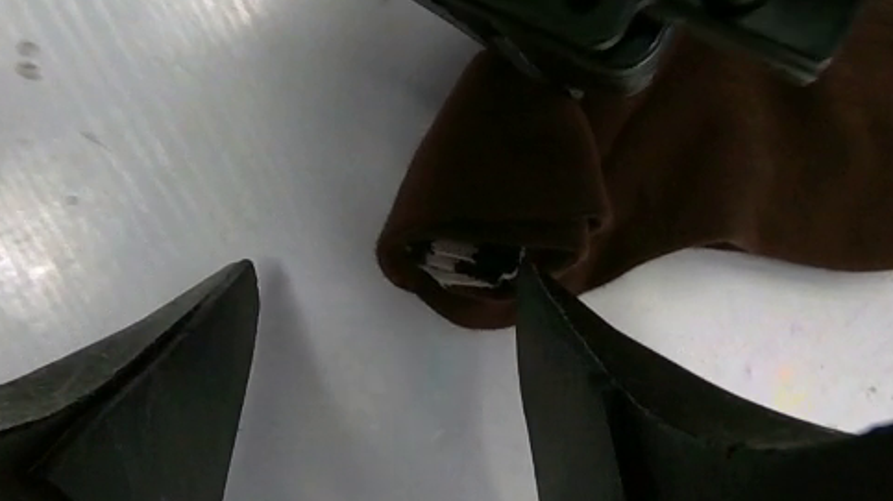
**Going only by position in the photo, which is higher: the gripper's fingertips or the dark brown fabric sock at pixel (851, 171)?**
the dark brown fabric sock at pixel (851, 171)

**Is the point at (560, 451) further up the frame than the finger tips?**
no

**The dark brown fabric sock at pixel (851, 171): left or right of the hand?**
right

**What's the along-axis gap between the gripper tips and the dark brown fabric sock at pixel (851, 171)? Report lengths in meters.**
0.049m

